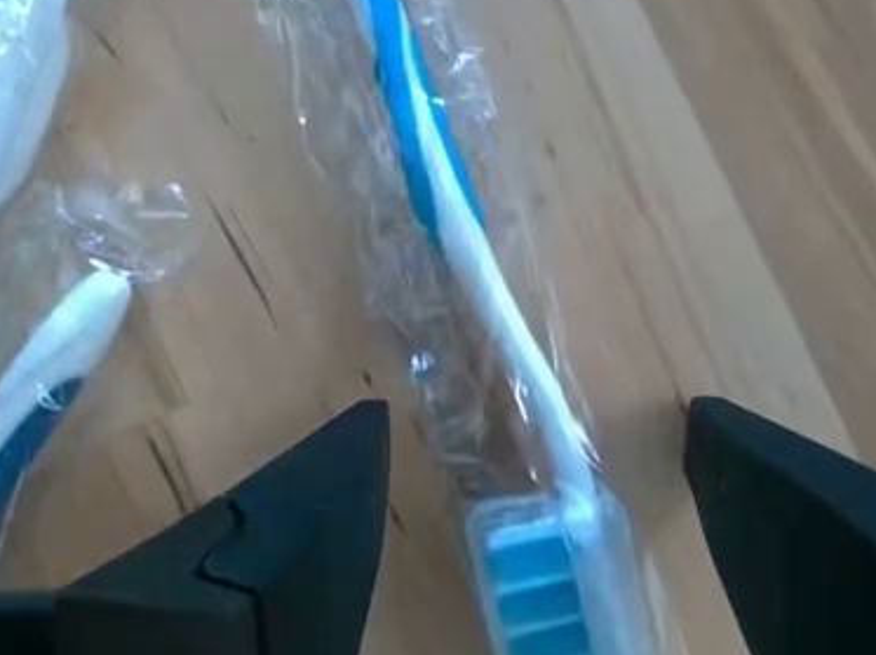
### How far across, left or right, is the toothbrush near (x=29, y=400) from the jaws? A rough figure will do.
Just about 3 inches left.

